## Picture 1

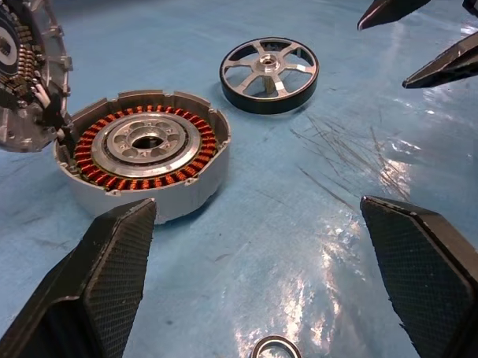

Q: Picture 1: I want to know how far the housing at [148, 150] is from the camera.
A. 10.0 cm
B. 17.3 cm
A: B
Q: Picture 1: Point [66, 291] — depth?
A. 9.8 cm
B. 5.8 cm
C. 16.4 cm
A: B
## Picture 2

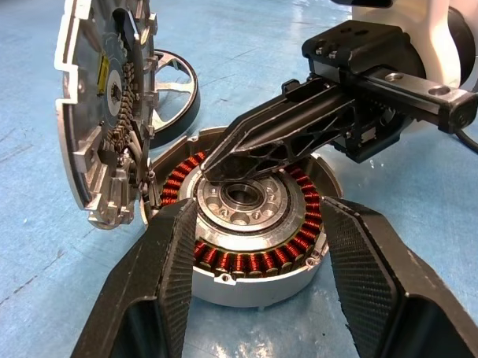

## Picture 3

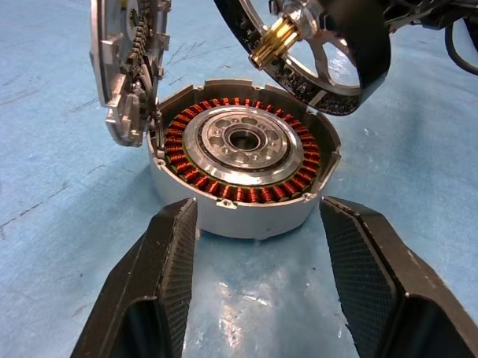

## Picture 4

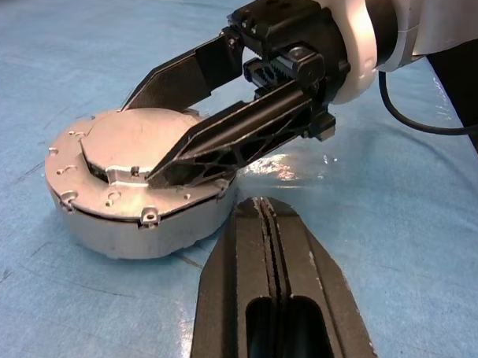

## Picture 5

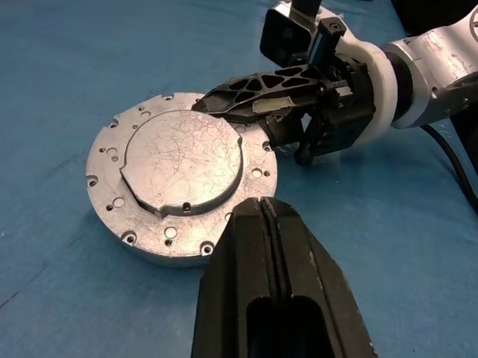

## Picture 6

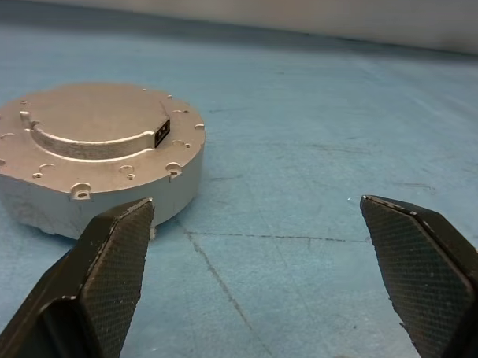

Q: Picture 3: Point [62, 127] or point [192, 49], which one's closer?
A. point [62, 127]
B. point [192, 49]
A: A
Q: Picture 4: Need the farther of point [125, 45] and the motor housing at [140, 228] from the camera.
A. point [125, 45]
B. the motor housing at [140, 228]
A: A
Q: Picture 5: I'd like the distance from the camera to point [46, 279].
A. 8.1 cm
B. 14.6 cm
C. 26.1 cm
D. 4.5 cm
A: B
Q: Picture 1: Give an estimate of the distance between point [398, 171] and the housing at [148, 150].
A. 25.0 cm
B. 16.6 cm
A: B
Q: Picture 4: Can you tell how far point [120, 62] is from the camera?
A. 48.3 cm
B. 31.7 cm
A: B
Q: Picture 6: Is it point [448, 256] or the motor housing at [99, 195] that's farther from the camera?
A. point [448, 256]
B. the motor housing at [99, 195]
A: B
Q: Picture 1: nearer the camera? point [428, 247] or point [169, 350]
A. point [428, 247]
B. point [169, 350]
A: A
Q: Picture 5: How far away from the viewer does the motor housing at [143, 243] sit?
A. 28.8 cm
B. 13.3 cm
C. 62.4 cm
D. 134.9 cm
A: B
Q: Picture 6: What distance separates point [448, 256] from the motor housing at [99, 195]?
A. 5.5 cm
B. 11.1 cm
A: B
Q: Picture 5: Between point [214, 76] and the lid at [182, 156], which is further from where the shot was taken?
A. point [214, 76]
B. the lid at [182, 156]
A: A
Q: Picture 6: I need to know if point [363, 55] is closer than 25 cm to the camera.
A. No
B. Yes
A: A
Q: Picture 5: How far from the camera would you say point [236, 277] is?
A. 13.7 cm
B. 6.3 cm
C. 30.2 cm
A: B
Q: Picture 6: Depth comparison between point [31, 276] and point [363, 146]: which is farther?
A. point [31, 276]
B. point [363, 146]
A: B
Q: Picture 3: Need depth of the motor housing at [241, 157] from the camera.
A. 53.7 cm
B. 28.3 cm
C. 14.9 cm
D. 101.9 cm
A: C
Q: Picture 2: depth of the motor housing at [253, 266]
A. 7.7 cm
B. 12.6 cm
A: B
